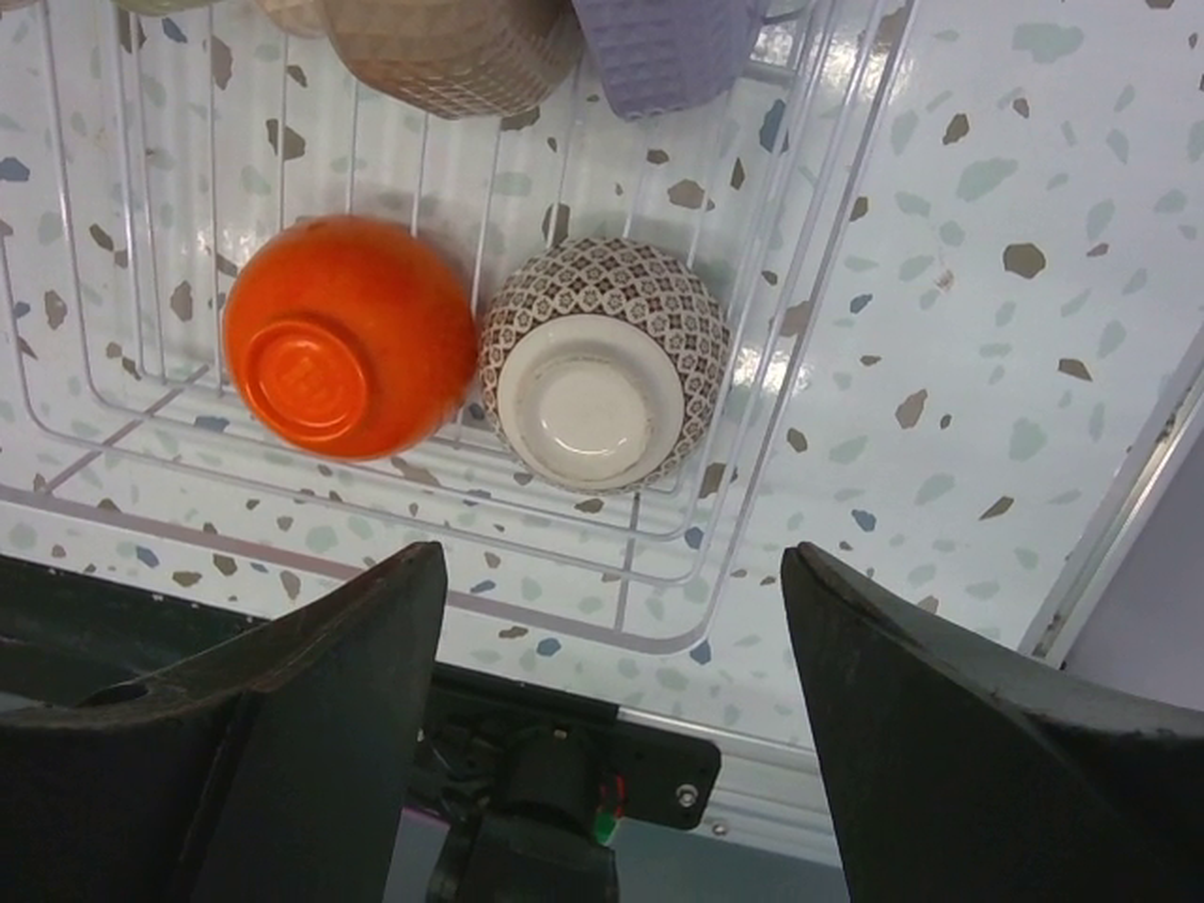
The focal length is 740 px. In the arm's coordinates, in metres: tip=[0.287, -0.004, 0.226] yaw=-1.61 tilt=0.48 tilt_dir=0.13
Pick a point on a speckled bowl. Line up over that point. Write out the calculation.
Speckled bowl: at (604, 337)
Where the gripper would land: (646, 366)
Offset right in the picture ≈ -0.016 m
Offset up in the picture ≈ 0.010 m
Picture right, in the arm's axes = (cos(yaw), sin(yaw)) = (cos(-1.61), sin(-1.61)) = (-0.039, -0.999)
Picture up, in the arm's axes = (-sin(yaw), cos(yaw)) = (0.999, -0.039)
Move = offset right × picture right + offset up × picture up = -0.016 × (-0.039, -0.999) + 0.010 × (0.999, -0.039) = (0.011, 0.016) m
New position = tip + move = (0.287, -0.004) + (0.011, 0.016) = (0.298, 0.012) m
Length of the move = √(0.011² + 0.016²) = 0.019 m
Lined up before the move (within 0.02 m)? 0.019 < 0.02, so yes
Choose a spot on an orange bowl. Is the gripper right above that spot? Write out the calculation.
Orange bowl: at (348, 330)
Where the gripper would land: (646, 366)
Offset right in the picture ≈ -0.117 m
Offset up in the picture ≈ 0.010 m
Picture right, in the arm's axes = (cos(yaw), sin(yaw)) = (cos(-1.61), sin(-1.61)) = (-0.039, -0.999)
Picture up, in the arm's axes = (-sin(yaw), cos(yaw)) = (0.999, -0.039)
Move = offset right × picture right + offset up × picture up = -0.117 × (-0.039, -0.999) + 0.010 × (0.999, -0.039) = (0.015, 0.116) m
New position = tip + move = (0.287, -0.004) + (0.015, 0.116) = (0.302, 0.112) m
Length of the move = √(0.015² + 0.116²) = 0.117 m
Lined up (within 0.02 m)? 0.117 ≥ 0.02, so no
